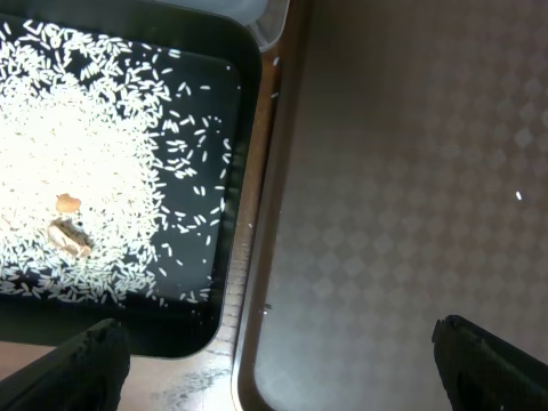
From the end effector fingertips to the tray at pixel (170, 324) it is 16.2 centimetres.
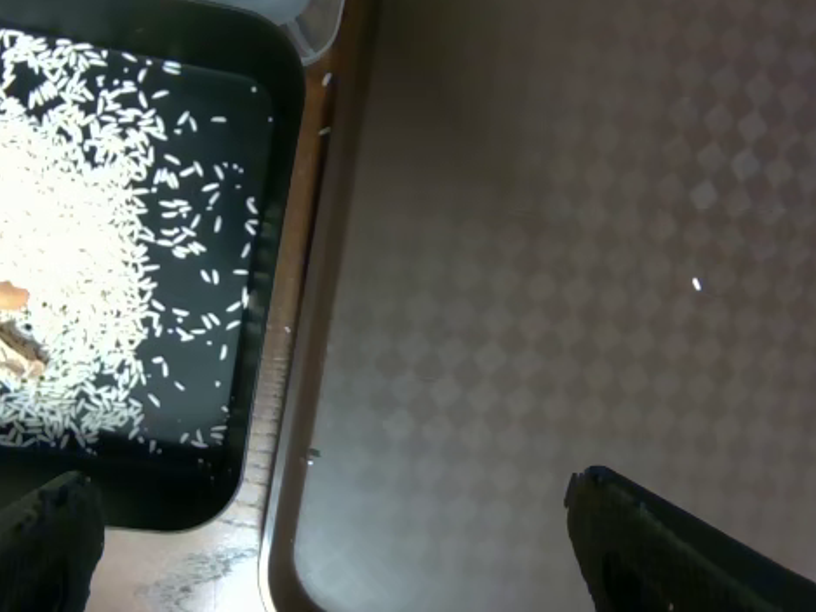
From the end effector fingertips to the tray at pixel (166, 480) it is 16.2 centimetres.
